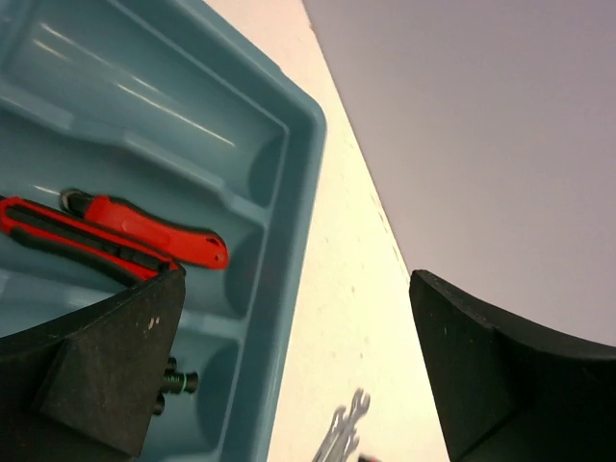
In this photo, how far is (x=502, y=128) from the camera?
0.503m

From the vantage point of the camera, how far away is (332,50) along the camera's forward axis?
0.569m

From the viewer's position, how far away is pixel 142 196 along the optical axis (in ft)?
1.111

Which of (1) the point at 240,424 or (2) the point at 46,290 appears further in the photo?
(1) the point at 240,424

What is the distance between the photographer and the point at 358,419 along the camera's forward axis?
585 mm

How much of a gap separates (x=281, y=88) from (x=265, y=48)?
0.168 meters

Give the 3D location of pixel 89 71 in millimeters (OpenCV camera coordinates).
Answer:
(-192, -143, 323)

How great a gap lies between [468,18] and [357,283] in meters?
0.397

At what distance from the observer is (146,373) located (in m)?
0.116

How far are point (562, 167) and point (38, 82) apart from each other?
0.584m

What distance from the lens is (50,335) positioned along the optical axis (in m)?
0.082

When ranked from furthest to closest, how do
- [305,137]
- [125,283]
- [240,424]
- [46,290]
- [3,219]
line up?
[305,137], [240,424], [125,283], [3,219], [46,290]

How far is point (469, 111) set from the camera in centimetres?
51.4

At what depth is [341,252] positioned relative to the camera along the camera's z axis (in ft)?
1.945

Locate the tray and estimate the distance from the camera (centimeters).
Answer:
(297, 145), 42.5 centimeters

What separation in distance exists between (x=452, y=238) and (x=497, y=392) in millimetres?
592

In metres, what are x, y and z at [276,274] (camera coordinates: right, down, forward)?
(-0.034, 0.039, 0.378)

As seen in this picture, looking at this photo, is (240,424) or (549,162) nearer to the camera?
(240,424)
